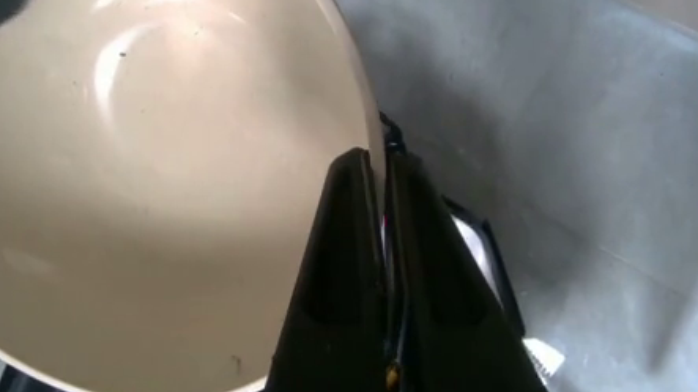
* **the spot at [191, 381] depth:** 149 mm
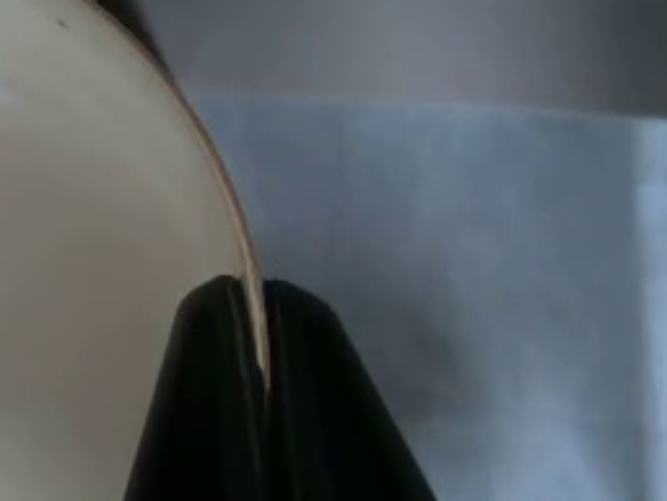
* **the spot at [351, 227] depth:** 808 mm
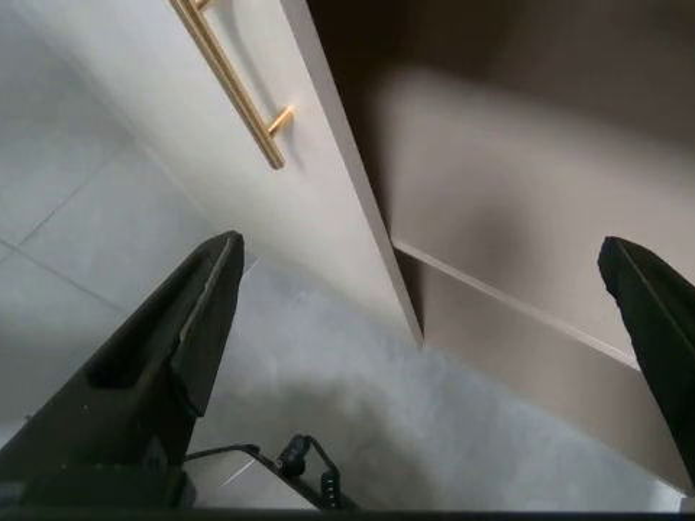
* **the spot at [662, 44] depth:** 472 mm
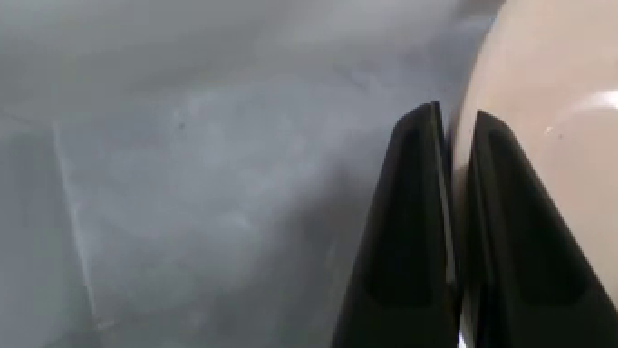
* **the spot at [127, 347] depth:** 730 mm
